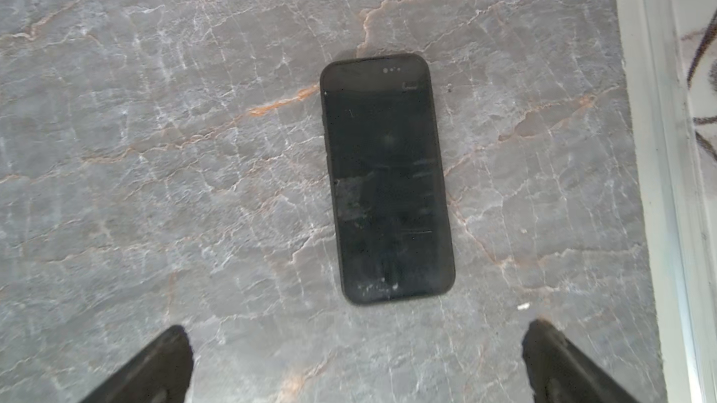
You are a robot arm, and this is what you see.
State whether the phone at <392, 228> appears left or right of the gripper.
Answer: I'm going with right.
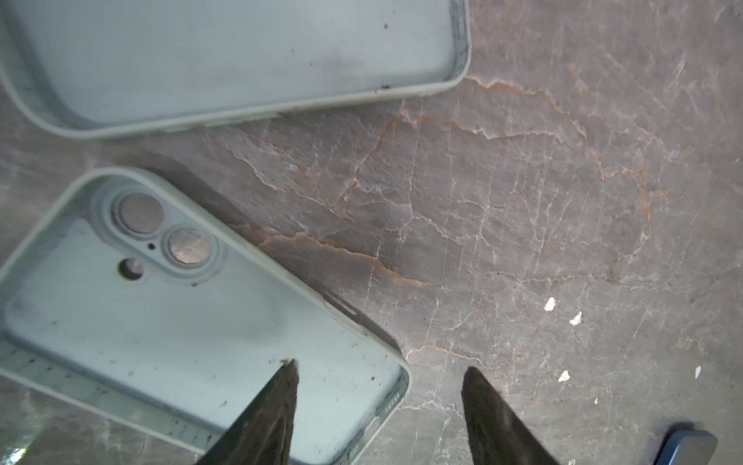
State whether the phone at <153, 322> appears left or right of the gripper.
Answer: I'm going with left.
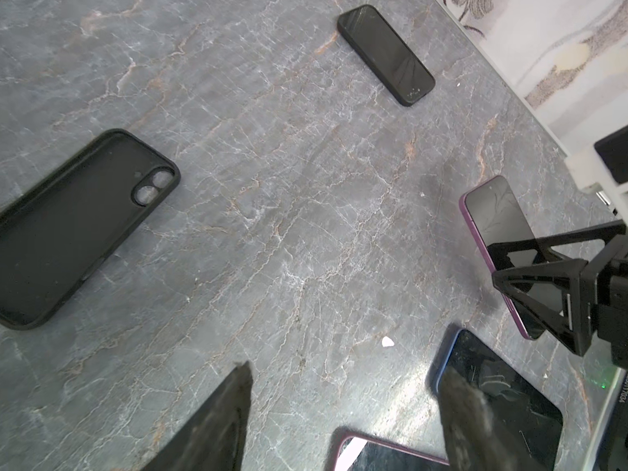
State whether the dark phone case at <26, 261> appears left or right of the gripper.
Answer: I'm going with left.
